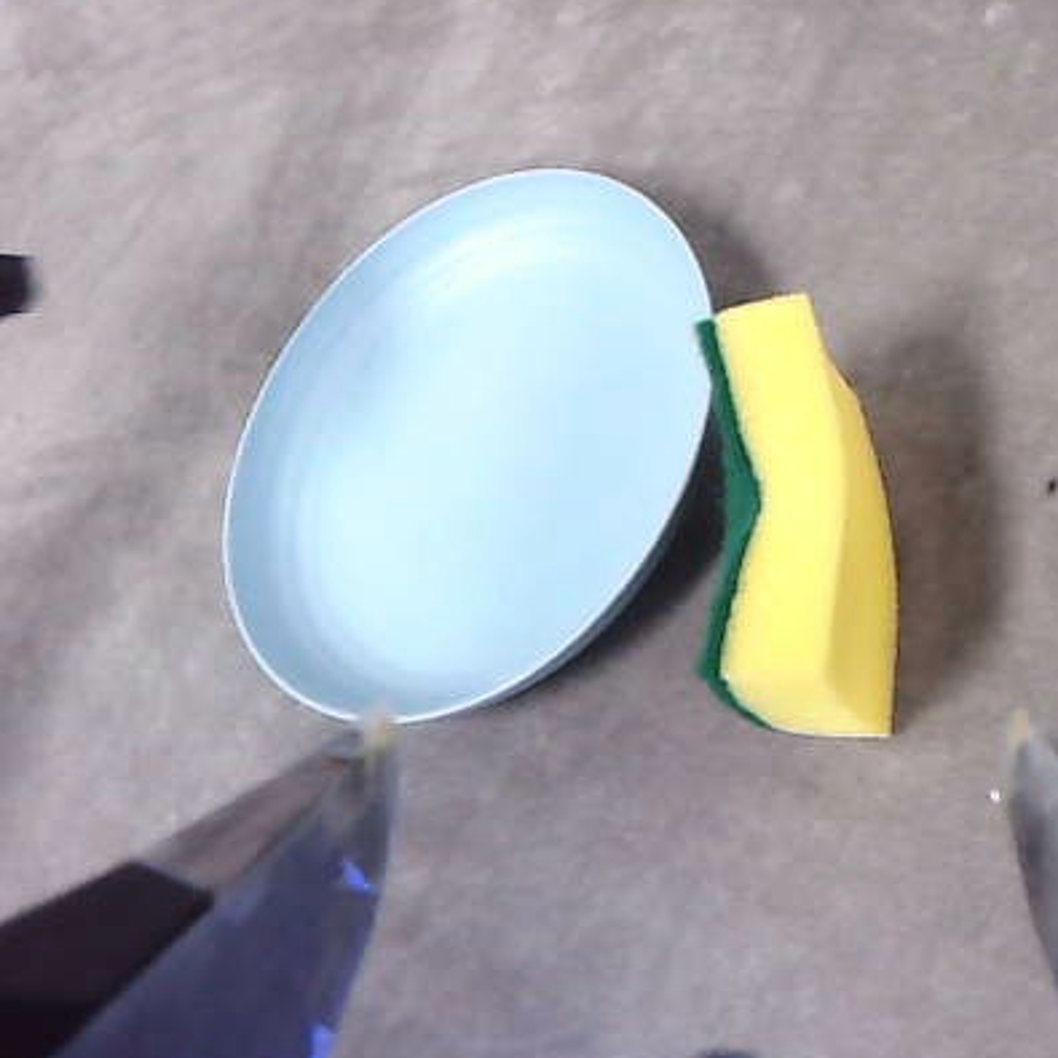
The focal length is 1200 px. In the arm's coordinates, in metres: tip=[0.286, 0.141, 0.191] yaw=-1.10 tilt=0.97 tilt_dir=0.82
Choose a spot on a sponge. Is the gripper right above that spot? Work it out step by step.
Sponge: at (802, 641)
Where the gripper would land: (1049, 987)
Offset right in the image ~ -0.032 m
Offset up in the image ~ 0.065 m
Image right, in the arm's axes = (cos(yaw), sin(yaw)) = (cos(-1.10), sin(-1.10)) = (0.454, -0.891)
Image up, in the arm's axes = (-sin(yaw), cos(yaw)) = (0.891, 0.454)
Move = offset right * image right + offset up * image up = -0.032 * (0.454, -0.891) + 0.065 * (0.891, 0.454) = (0.043, 0.058) m
Target = tip + move = (0.286, 0.141) + (0.043, 0.058) = (0.329, 0.199) m
Length of the move = sqrt(0.043**2 + 0.058**2) = 0.072 m
Lined up (within 0.02 m)? 0.072 >= 0.02, so no
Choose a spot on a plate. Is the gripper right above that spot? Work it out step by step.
Plate: at (467, 451)
Where the gripper would land: (1049, 987)
Offset right in the image ~ -0.178 m
Offset up in the image ~ 0.187 m
Image right, in the arm's axes = (cos(yaw), sin(yaw)) = (cos(-1.10), sin(-1.10)) = (0.454, -0.891)
Image up, in the arm's axes = (-sin(yaw), cos(yaw)) = (0.891, 0.454)
Move = offset right * image right + offset up * image up = -0.178 * (0.454, -0.891) + 0.187 * (0.891, 0.454) = (0.086, 0.243) m
Target = tip + move = (0.286, 0.141) + (0.086, 0.243) = (0.372, 0.384) m
Length of the move = sqrt(0.086**2 + 0.243**2) = 0.258 m
Lined up (within 0.02 m)? 0.258 >= 0.02, so no
